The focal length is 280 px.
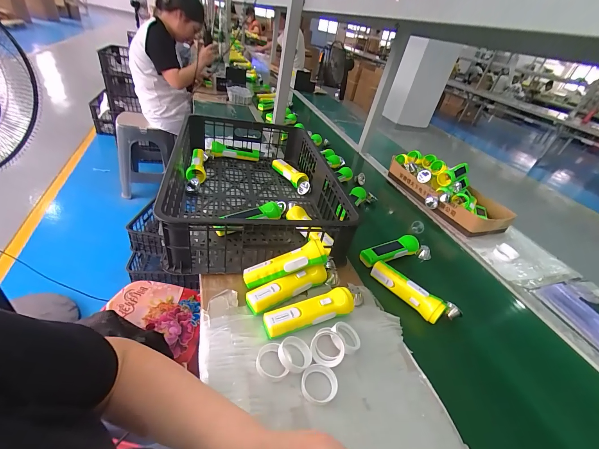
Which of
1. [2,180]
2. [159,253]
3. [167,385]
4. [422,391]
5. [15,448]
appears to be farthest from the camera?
[2,180]

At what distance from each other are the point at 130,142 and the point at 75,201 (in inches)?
22.04

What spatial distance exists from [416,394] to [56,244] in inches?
67.73

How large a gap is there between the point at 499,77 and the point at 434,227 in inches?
83.71

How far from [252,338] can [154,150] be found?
52.24 inches

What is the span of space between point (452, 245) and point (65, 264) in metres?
1.733

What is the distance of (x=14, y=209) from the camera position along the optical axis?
63.96 inches

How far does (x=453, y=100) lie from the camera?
2398 millimetres

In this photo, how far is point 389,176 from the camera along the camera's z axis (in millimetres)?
978

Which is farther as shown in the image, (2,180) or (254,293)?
(2,180)

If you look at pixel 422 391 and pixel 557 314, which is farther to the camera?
pixel 557 314

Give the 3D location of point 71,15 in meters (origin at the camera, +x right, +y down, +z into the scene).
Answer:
(-1.102, -1.013, 1.332)

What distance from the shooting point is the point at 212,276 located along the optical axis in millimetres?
521

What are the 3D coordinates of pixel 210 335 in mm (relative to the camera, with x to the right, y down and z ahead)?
(-140, 175, 432)

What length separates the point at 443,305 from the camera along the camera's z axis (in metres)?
0.517

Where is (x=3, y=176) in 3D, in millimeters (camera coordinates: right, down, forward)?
(-1695, -274, 1577)

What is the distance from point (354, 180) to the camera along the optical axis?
3.086 feet

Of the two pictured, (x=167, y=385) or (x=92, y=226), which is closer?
(x=167, y=385)

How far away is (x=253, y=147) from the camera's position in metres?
0.850

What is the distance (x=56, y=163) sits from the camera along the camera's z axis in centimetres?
156.2

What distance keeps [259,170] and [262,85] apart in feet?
1.794

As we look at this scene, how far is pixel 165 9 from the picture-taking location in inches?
28.98

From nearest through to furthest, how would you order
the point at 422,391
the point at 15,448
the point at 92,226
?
the point at 15,448 → the point at 422,391 → the point at 92,226
